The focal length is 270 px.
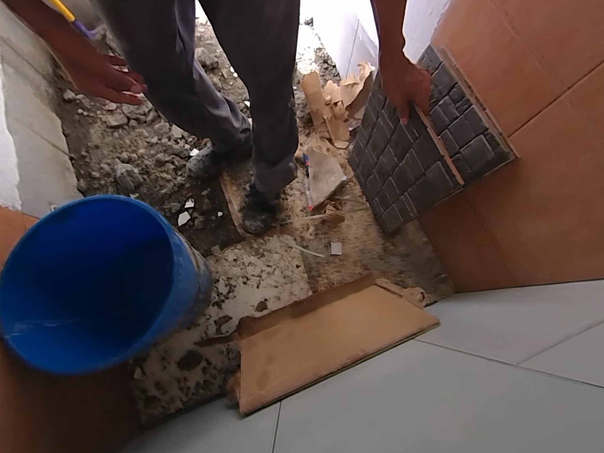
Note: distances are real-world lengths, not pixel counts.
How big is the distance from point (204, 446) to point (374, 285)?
1.989 feet

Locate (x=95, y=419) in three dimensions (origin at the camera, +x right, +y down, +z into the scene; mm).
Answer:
(-455, 425, 600)

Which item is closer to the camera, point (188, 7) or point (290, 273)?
point (188, 7)

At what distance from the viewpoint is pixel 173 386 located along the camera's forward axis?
0.78 meters

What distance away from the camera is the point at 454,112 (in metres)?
0.60

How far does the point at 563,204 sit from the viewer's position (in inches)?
19.50

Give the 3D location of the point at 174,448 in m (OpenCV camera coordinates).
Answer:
(-0.302, 0.525, 0.644)

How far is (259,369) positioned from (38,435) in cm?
40.3

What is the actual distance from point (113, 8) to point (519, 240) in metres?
0.89

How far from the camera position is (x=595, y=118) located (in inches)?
15.89

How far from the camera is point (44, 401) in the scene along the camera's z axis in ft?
1.71

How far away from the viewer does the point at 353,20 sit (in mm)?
902

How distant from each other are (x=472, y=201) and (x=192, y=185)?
2.815 feet

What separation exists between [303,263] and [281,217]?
173mm

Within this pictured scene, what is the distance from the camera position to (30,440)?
1.568 feet

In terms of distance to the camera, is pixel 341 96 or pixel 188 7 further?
pixel 341 96

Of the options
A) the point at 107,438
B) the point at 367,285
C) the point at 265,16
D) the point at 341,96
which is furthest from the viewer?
the point at 341,96

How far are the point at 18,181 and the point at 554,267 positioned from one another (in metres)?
1.23

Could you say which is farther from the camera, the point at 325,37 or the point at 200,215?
the point at 325,37

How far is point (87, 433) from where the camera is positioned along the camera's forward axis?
57.2 centimetres

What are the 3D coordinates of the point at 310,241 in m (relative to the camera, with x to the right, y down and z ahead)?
(0.028, 0.049, 0.916)

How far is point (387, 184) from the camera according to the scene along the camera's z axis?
73.8 centimetres

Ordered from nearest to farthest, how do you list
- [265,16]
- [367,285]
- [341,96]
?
[265,16] → [367,285] → [341,96]
